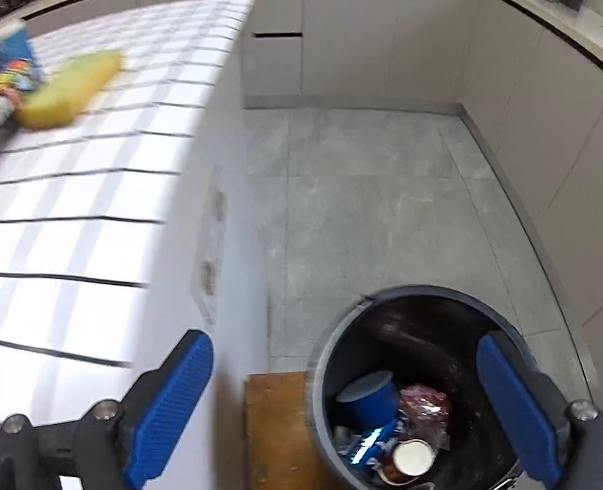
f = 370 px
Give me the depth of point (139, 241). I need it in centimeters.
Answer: 16.9
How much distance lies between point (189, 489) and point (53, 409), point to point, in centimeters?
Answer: 15.8
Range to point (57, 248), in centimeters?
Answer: 16.4
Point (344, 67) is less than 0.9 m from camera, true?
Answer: No
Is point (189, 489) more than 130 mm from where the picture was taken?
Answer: Yes
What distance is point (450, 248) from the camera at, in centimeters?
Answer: 124.5
